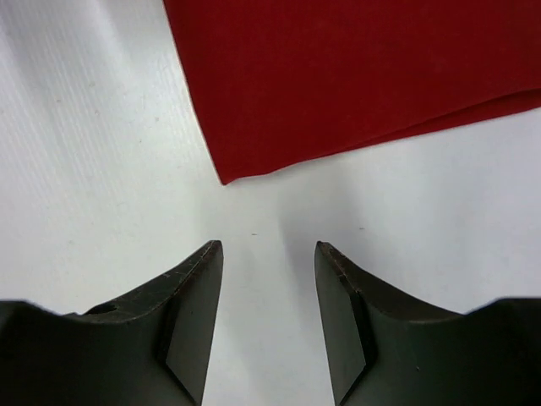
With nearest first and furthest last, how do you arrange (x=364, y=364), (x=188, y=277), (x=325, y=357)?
(x=364, y=364) → (x=188, y=277) → (x=325, y=357)

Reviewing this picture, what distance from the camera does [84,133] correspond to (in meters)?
0.215

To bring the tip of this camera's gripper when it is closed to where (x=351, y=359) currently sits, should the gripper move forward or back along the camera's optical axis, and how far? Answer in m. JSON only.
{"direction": "back", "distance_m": 0.067}

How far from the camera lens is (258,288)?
22.9cm

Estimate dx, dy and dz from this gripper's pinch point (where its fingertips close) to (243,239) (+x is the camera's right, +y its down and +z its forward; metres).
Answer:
(-0.016, 0.004, 0.072)

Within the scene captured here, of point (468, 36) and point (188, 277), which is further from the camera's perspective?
point (468, 36)

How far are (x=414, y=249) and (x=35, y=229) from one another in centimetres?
26.2

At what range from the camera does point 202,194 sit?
0.710 ft

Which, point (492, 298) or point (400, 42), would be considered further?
point (492, 298)

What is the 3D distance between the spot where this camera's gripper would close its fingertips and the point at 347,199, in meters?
0.079

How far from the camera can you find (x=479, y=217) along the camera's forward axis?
0.200m

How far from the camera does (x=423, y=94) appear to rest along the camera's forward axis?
0.598ft

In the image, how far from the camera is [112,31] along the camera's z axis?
197 mm

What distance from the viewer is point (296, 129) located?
0.643ft

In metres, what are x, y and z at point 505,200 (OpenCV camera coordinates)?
(0.142, -0.001, 0.195)

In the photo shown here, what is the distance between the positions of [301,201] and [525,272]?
0.480 ft

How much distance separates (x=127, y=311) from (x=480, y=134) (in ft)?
0.661

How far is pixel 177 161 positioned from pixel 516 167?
20.2 centimetres

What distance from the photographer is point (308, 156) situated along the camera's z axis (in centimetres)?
20.0

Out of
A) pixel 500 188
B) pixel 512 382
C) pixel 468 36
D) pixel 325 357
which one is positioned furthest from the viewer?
pixel 325 357

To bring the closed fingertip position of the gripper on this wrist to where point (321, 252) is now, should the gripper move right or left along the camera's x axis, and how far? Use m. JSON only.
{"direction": "right", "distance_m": 0.021}

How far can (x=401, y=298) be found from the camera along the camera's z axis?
8.1 centimetres

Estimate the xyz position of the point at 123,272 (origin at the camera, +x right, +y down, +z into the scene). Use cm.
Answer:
(-10.3, 5.1, 23.8)

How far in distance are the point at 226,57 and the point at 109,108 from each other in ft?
0.272

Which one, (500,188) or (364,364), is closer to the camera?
(364,364)

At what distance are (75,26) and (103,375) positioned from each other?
8.56 inches

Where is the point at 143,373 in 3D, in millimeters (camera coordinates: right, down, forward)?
(-23, 32, 61)
